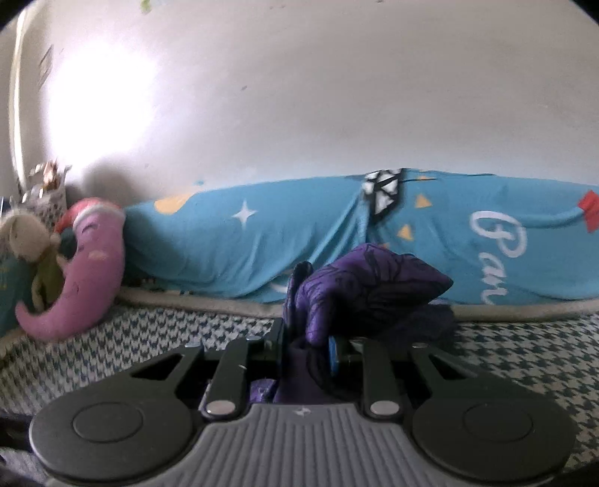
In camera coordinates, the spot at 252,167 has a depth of 46.4 centimetres.
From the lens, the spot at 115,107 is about 50.8 centimetres away.
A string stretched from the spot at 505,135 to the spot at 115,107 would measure 82.3 centimetres.
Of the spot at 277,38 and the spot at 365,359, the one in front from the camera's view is the spot at 365,359.
